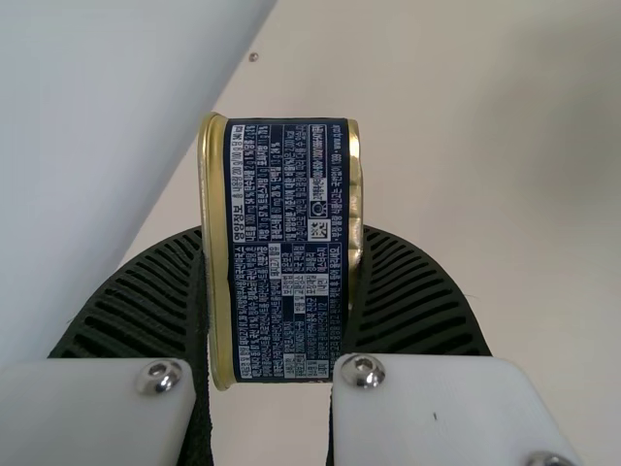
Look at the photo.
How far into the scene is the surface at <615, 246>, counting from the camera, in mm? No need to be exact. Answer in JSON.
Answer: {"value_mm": 290}
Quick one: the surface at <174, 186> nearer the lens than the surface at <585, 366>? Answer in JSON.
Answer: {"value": false}
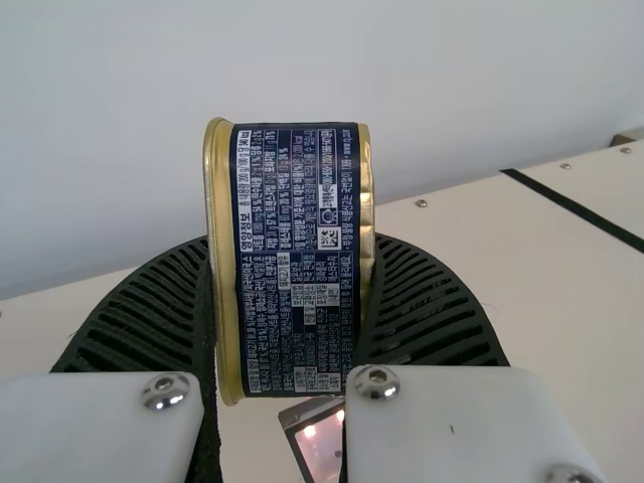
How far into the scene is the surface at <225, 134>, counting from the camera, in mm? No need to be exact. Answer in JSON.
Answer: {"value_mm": 109}
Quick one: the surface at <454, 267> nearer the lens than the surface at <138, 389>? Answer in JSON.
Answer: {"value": false}
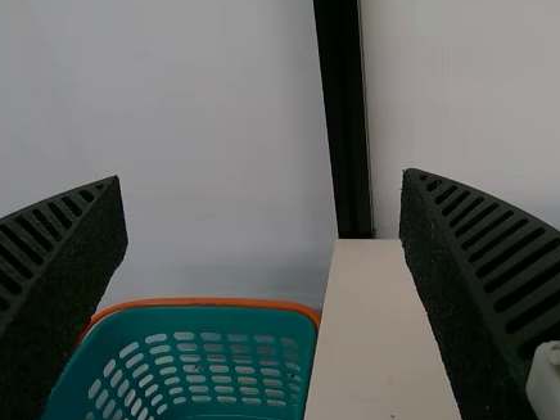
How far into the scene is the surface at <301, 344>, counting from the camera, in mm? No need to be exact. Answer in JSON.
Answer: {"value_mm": 590}
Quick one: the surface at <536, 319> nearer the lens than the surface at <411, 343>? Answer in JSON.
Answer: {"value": true}
